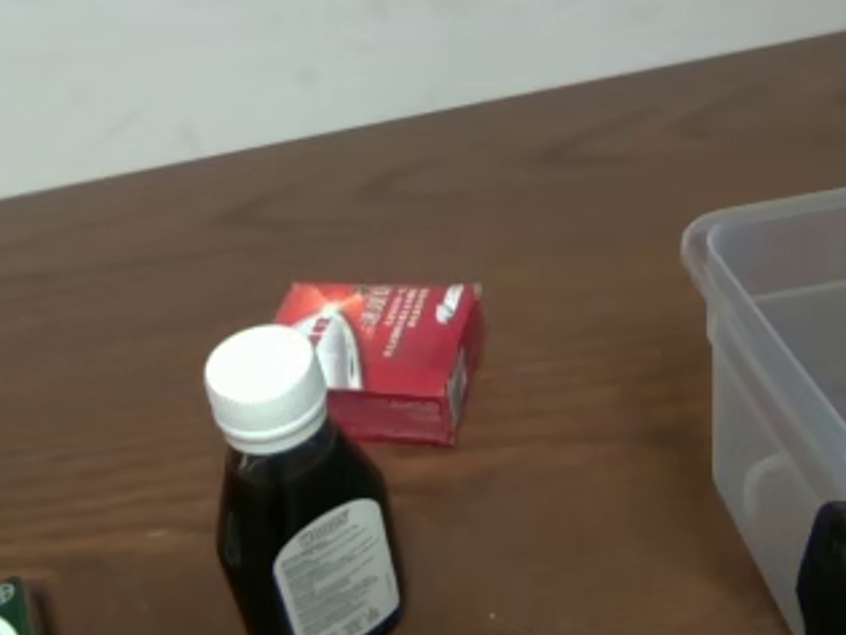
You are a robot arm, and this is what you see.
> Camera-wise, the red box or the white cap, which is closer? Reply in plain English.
The white cap, it seems.
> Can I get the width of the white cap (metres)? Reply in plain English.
0.029 meters wide.
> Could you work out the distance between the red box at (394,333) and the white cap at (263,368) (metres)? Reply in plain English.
Roughly 0.134 meters.
